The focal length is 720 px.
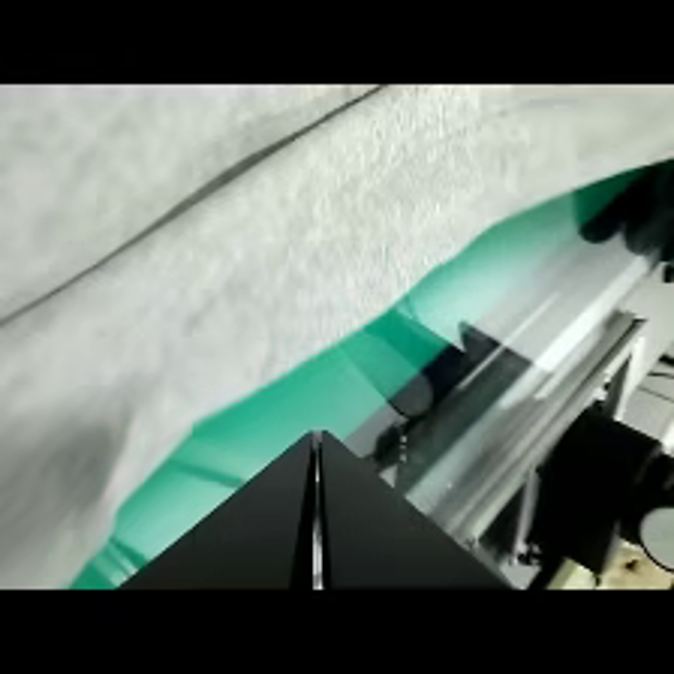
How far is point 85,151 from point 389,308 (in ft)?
0.67

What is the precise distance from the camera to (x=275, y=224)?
27.3cm

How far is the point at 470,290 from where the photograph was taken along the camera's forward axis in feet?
1.47

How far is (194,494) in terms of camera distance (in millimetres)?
322

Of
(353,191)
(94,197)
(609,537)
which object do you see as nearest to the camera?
(94,197)

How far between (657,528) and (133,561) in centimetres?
44.0

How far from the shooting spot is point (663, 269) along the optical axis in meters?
0.75

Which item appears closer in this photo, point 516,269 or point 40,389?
point 40,389

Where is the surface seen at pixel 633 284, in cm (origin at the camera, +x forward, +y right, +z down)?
(69.6, 30.8, -6.2)

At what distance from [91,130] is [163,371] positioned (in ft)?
0.30

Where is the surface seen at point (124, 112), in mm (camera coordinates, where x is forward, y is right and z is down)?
(211, -55, -69)

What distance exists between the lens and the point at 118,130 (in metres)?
0.21

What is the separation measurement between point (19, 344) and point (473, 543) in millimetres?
417

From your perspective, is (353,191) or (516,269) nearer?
(353,191)

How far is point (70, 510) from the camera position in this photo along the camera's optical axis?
10.26 inches

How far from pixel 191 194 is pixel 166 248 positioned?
0.02m

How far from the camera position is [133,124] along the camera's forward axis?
0.707ft

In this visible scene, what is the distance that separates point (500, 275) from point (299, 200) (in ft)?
0.76

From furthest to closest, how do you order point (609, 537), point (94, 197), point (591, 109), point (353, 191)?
point (609, 537) > point (591, 109) > point (353, 191) > point (94, 197)

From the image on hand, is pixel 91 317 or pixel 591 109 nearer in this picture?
pixel 91 317

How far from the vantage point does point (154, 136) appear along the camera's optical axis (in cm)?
22.3

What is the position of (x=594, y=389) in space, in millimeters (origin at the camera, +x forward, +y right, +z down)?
(665, 258, 38)

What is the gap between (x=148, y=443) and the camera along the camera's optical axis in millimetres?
277
